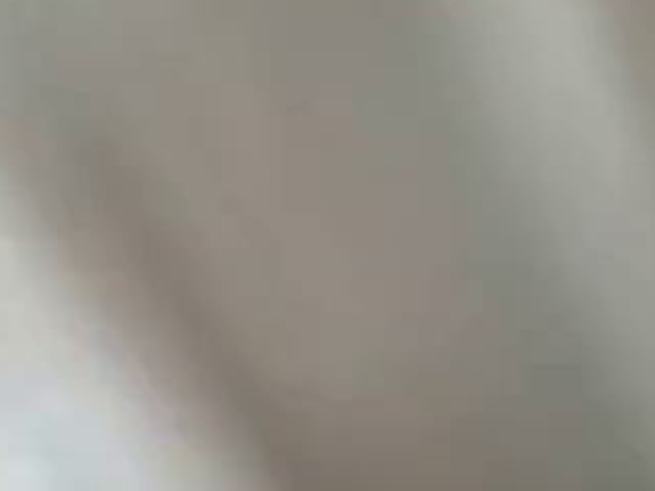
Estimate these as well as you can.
- Tell me the distance between the camera and point (107, 170).
[A] 42 centimeters
[B] 20 centimeters
[C] 5 centimeters
[D] 10 centimeters
- [A] 42 centimeters
- Tell me the distance between the camera and point (338, 88).
[A] 26 centimeters
[B] 45 centimeters
- [B] 45 centimeters
- Tell me the distance between the camera and point (181, 301).
[A] 111 centimeters
[B] 70 centimeters
[C] 44 centimeters
[D] 27 centimeters
- [C] 44 centimeters
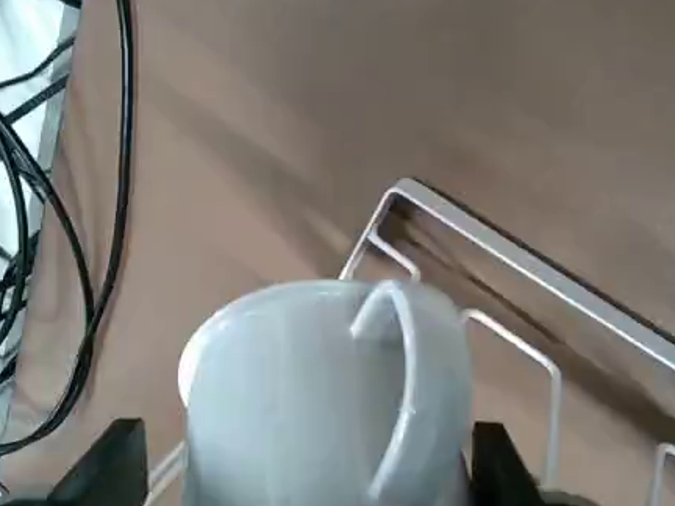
- Tell me the distance between the camera and point (558, 67).
[A] 21 centimeters
[B] 39 centimeters
- [A] 21 centimeters
- Tell me the distance between the camera and point (332, 297).
[A] 15 centimeters
[B] 33 centimeters
[C] 7 centimeters
[D] 71 centimeters
- [A] 15 centimeters
- Tell me the distance between the camera and point (71, 2).
[A] 126 centimeters
[B] 30 centimeters
[C] 49 centimeters
[D] 78 centimeters
- [B] 30 centimeters
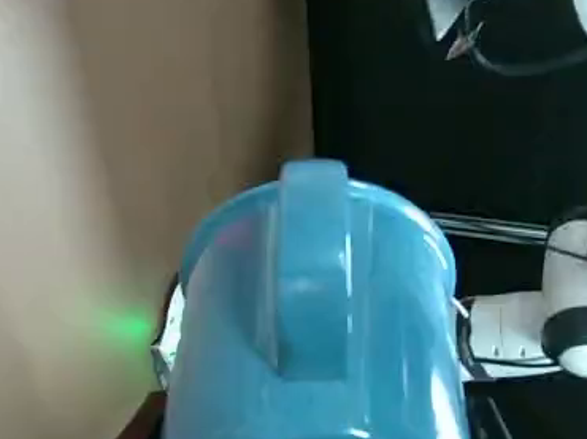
- Tell me the distance between the camera and point (452, 360).
[A] 8 centimeters
[B] 2 centimeters
[C] 13 centimeters
[D] 4 centimeters
- [C] 13 centimeters
- Tell me the distance between the camera and point (278, 102).
[A] 43 centimeters
[B] 129 centimeters
[C] 224 centimeters
[D] 74 centimeters
- [B] 129 centimeters
- Tell me the distance between the camera and point (416, 124).
[A] 145 centimeters
[B] 272 centimeters
[C] 77 centimeters
[D] 512 centimeters
- [A] 145 centimeters
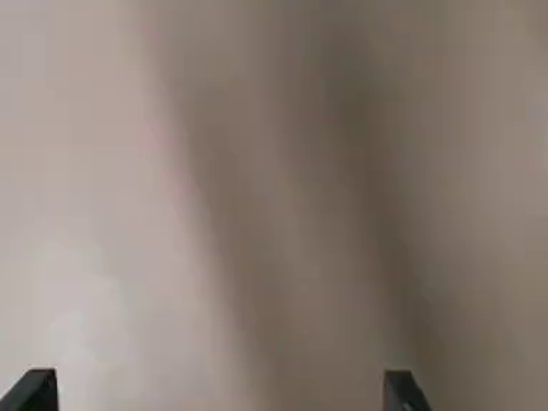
- Tell me the distance between the camera and point (197, 23).
[A] 33 centimeters
[B] 50 centimeters
- [B] 50 centimeters
- Tell me the distance between the camera and point (360, 50).
[A] 29 centimeters
[B] 52 centimeters
- [B] 52 centimeters
- Tell me the distance between the camera and point (147, 307).
[A] 52 centimeters
[B] 219 centimeters
[C] 135 centimeters
[D] 84 centimeters
- [A] 52 centimeters
